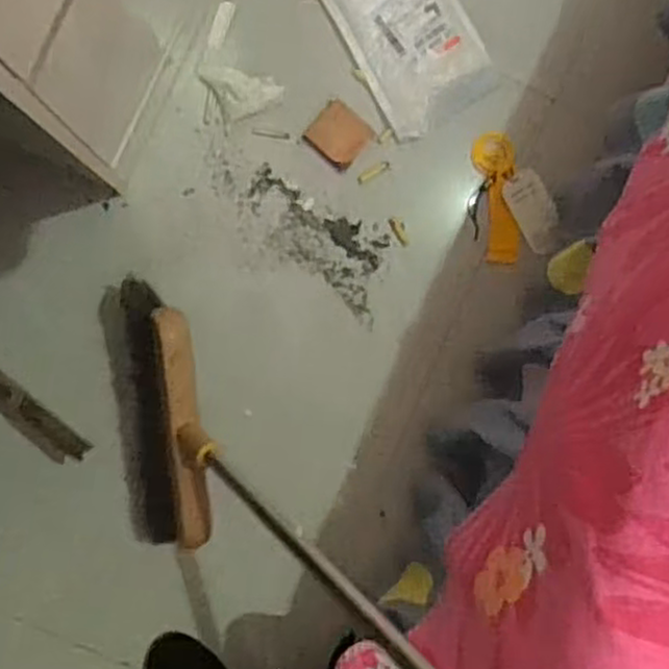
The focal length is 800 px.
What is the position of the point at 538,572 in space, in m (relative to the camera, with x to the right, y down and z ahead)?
(0.151, 0.177, 0.603)

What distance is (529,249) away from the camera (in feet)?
3.081

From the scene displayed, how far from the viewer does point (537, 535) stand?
623 millimetres

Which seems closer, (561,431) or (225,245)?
(561,431)

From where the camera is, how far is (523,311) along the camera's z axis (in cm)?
94.0

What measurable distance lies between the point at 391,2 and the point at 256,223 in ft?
0.944

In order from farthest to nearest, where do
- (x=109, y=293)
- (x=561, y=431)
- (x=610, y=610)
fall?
(x=109, y=293) > (x=561, y=431) > (x=610, y=610)

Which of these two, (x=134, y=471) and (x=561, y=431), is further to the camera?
(x=134, y=471)

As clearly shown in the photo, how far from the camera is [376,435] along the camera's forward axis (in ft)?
3.058

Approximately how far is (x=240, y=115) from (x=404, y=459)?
43.3 cm

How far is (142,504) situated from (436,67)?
0.587m

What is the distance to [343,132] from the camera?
2.992 feet

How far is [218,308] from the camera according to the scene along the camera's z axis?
915mm

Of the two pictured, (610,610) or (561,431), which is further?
(561,431)

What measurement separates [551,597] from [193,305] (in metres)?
0.512

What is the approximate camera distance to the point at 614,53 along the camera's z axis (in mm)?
945

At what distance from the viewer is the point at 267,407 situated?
92.5 centimetres

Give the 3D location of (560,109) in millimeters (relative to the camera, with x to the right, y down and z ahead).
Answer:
(262, -261, 943)

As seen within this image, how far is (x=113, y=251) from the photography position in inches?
35.60

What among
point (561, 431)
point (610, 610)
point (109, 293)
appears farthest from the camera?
point (109, 293)

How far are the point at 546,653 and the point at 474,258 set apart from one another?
492mm

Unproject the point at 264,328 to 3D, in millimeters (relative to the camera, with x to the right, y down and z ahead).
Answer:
(-82, -7, 924)

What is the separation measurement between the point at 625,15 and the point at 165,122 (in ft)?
1.789
